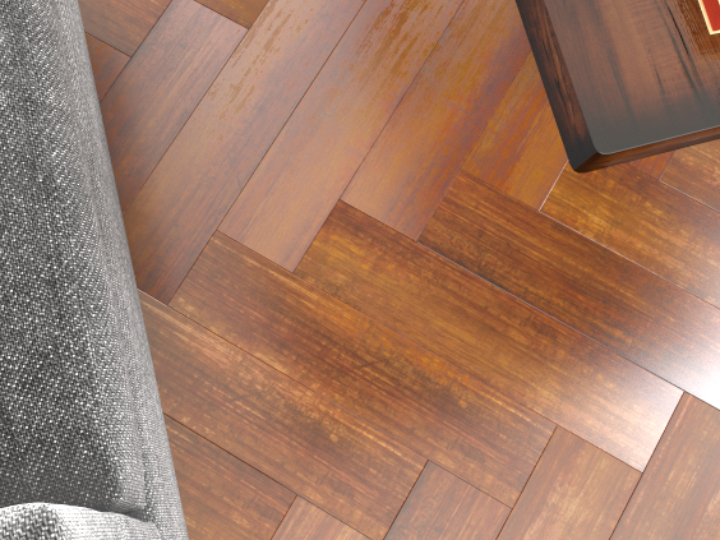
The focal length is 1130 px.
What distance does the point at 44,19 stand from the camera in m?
1.44

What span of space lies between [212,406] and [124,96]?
20.0 inches

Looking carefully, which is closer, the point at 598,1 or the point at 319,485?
the point at 598,1

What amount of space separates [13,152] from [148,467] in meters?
0.42

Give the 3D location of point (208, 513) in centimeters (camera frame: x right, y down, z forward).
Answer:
(-21, 34, 159)

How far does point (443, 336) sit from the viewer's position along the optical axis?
5.40 feet

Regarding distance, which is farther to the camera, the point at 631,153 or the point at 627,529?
the point at 627,529

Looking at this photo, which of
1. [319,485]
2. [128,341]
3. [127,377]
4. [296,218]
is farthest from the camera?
[296,218]

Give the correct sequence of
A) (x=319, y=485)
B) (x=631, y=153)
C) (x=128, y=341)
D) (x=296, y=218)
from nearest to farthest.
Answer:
(x=631, y=153) < (x=128, y=341) < (x=319, y=485) < (x=296, y=218)

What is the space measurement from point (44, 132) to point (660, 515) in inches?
38.1

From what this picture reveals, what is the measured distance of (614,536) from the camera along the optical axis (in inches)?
61.8

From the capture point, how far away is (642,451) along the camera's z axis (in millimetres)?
1598

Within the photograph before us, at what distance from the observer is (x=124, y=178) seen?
172 centimetres

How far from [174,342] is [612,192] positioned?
0.69 m

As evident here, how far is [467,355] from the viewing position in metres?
1.64

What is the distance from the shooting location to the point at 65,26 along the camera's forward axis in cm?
162

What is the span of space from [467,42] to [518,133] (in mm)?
170

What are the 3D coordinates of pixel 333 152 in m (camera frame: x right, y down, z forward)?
(-0.04, -0.18, 1.72)

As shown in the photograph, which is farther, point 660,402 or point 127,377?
point 660,402

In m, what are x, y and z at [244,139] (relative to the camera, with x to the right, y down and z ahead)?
(-0.18, -0.20, 1.73)

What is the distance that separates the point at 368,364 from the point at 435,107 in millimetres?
414

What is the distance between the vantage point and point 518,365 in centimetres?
163

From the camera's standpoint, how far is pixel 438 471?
5.24 ft
